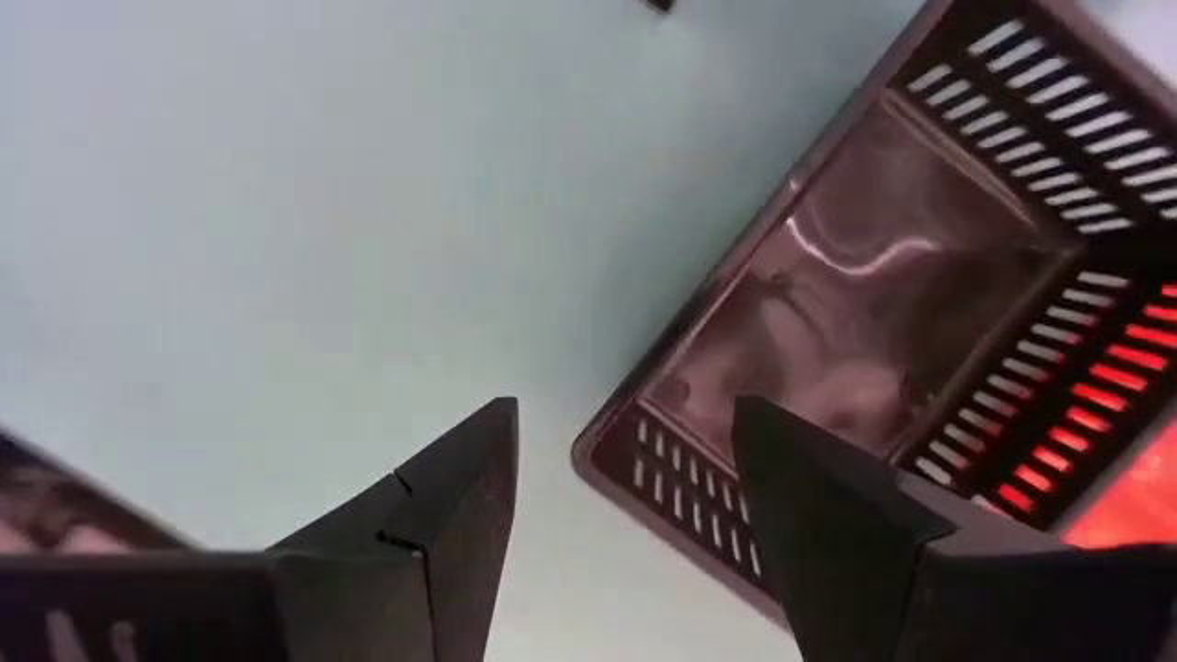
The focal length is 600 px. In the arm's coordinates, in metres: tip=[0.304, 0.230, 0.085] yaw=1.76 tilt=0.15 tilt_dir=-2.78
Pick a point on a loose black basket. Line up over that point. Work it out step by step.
Loose black basket: pixel (883, 331)
Spot straight below the gripper: (625, 326)
Error right in the image ~ 0.084 m
Error up in the image ~ -0.002 m
Image right, in the arm's axes = (cos(yaw), sin(yaw)) = (cos(1.76), sin(1.76)) = (-0.188, 0.982)
Image up, in the arm's axes = (-sin(yaw), cos(yaw)) = (-0.982, -0.188)
Move = error right * image right + error up * image up = 0.084 * (-0.188, 0.982) + (-0.002) * (-0.982, -0.188) = (-0.014, 0.083) m
New position = tip + move = (0.304, 0.230) + (-0.014, 0.083) = (0.290, 0.313) m
Length of the move = sqrt((-0.014)**2 + 0.083**2) = 0.084 m
Already lined up (within 0.02 m)? 0.084 >= 0.02, so no
